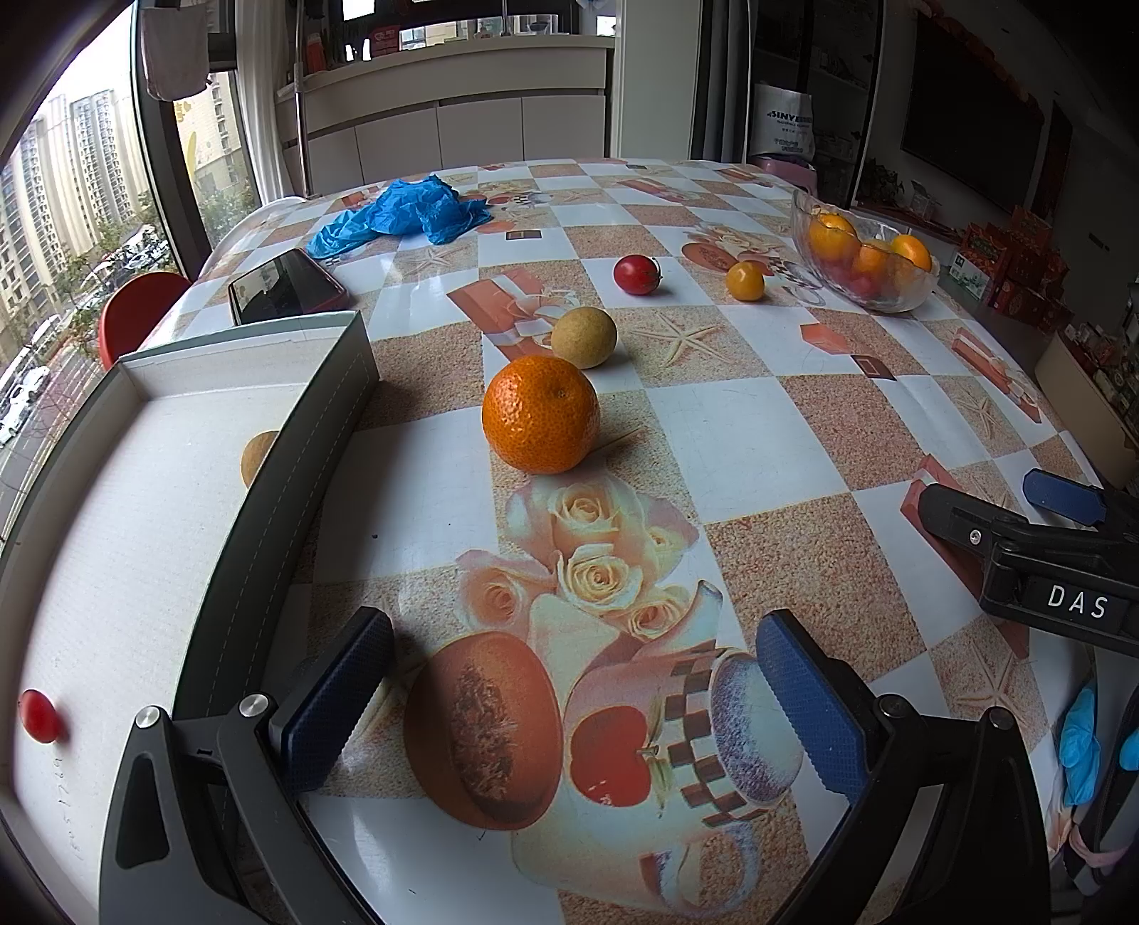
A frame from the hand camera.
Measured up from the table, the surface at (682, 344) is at 0.0 cm.
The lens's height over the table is 11.5 cm.
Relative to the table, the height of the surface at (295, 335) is 2.8 cm.
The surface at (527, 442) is 2.2 cm above the table.
